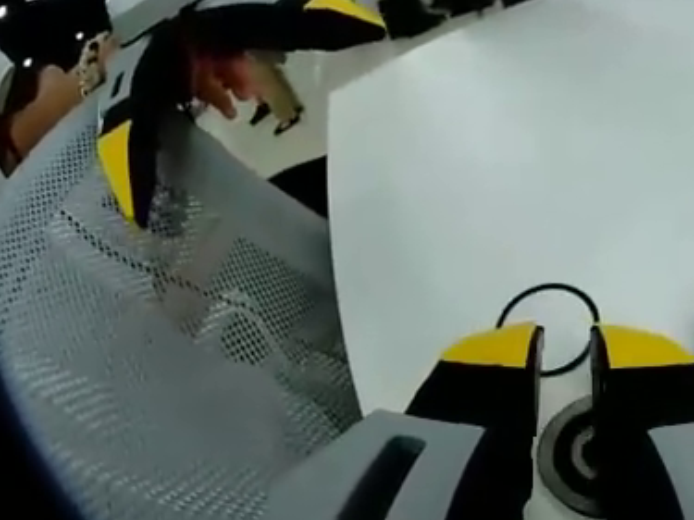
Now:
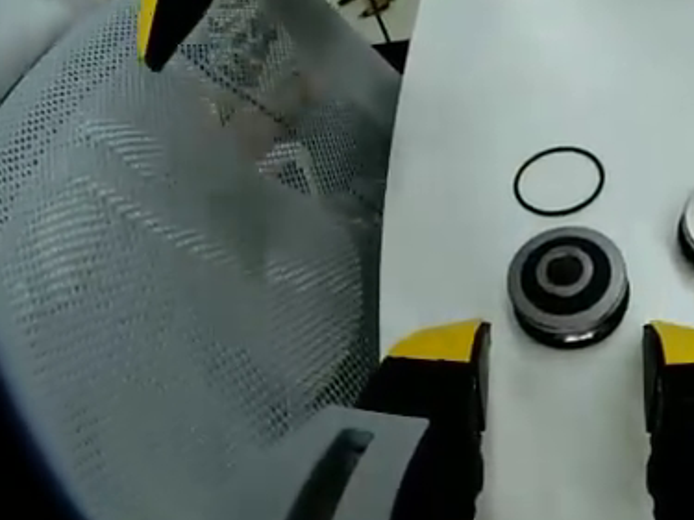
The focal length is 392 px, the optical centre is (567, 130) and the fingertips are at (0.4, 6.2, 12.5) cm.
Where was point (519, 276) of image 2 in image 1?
[550, 450]
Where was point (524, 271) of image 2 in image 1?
[555, 445]
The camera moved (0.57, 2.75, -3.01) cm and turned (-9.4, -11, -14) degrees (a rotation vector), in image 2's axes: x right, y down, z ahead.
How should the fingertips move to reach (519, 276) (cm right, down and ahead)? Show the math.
Same point in image 1: (550, 450)
Lens distortion: too large to triangulate
Depth ≈ 13.1 cm
Right of the camera ≈ -1.7 cm
Down from the camera ≈ 5.2 cm
Offset = (right, down, depth) - fingertips = (-1.7, 5.2, 13.1) - (0.4, 6.2, 12.5) = (-2.1, -1.0, 0.6) cm
Is that point where the fingertips would close? maybe
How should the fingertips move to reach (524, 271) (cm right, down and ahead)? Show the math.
Same point in image 1: (555, 445)
Lens distortion: too large to triangulate
Depth ≈ 13.2 cm
Right of the camera ≈ -1.5 cm
Down from the camera ≈ 5.0 cm
Offset = (right, down, depth) - fingertips = (-1.5, 5.0, 13.2) - (0.4, 6.2, 12.5) = (-1.9, -1.2, 0.7) cm
Is that point where the fingertips would close? maybe
